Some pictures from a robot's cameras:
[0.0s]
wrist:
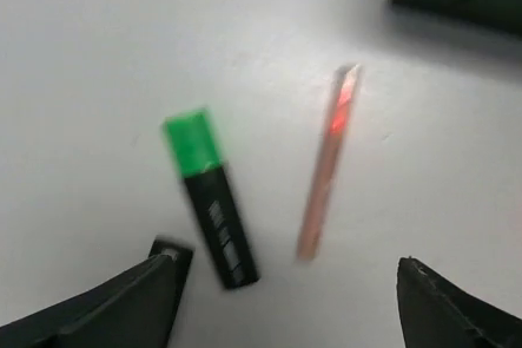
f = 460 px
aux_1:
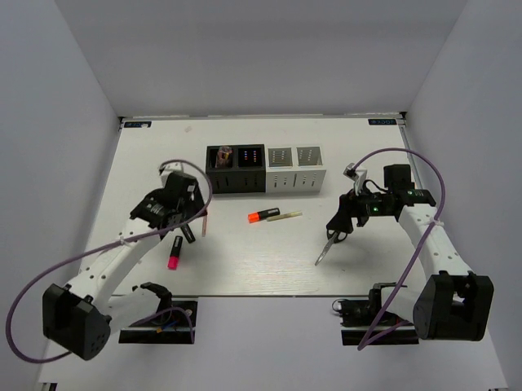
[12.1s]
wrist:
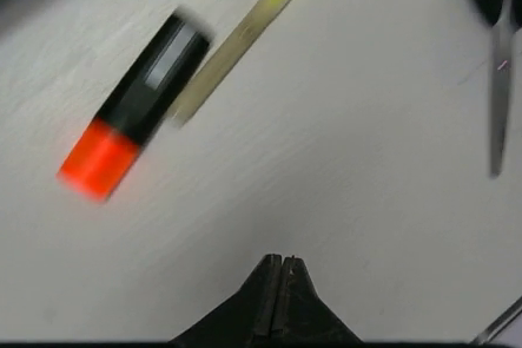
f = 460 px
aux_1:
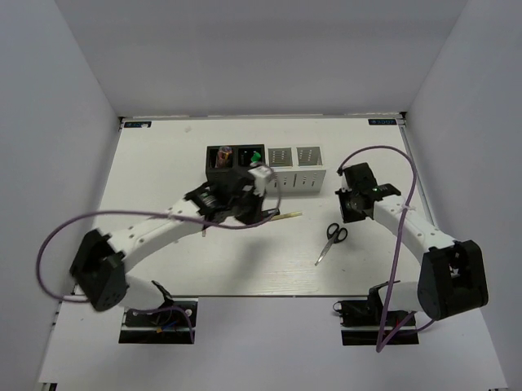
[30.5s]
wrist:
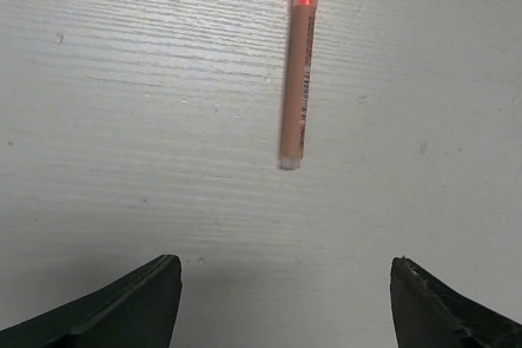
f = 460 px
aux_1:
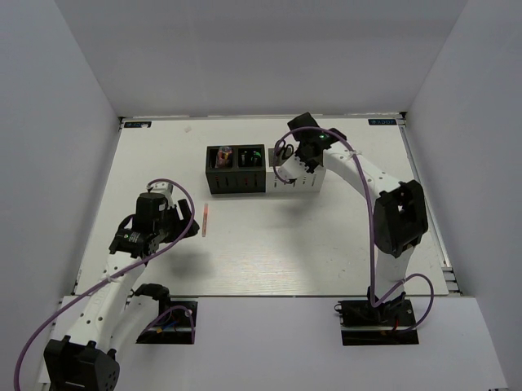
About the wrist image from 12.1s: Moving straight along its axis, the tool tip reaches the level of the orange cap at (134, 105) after 4.3 in.
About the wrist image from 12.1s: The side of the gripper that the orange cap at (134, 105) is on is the left.
